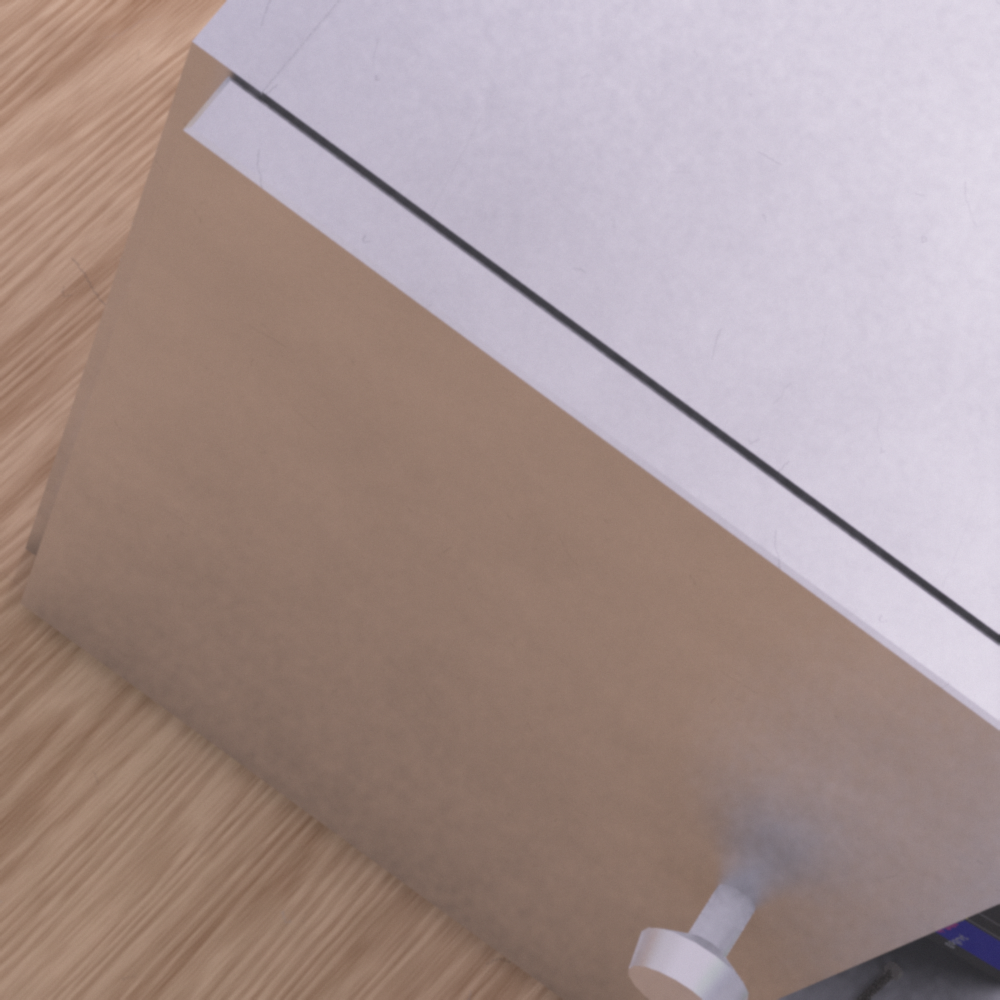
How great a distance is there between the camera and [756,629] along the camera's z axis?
1.678 feet

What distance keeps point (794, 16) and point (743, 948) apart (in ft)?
0.766

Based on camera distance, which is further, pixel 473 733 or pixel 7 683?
pixel 7 683

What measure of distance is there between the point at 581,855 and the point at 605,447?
0.196 m

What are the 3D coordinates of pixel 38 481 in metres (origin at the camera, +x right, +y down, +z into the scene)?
(-0.129, -0.005, 0.771)

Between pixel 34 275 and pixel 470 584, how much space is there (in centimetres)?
26.7

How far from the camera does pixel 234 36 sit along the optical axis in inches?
19.35

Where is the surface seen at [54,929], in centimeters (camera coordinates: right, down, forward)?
(-11.9, 11.5, 73.2)

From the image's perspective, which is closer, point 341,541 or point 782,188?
point 782,188

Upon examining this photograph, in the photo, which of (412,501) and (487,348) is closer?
(487,348)

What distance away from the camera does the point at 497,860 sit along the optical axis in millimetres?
698

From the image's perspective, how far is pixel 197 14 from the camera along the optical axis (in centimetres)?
83.0

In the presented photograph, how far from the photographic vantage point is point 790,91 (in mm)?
519

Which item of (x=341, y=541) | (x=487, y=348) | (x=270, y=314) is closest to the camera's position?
(x=487, y=348)

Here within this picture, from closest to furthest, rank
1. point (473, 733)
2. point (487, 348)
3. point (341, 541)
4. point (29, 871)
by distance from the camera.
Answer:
point (487, 348) < point (341, 541) < point (473, 733) < point (29, 871)

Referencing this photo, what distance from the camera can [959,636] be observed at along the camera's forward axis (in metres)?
0.491

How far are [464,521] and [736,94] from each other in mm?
101

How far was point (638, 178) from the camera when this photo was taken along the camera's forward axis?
0.504 metres

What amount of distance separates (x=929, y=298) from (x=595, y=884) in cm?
21.4

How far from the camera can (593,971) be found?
0.725 m

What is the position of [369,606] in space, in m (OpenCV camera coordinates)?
(-0.029, 0.024, 0.612)

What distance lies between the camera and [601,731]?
23.33 inches

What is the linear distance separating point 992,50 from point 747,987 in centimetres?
24.8
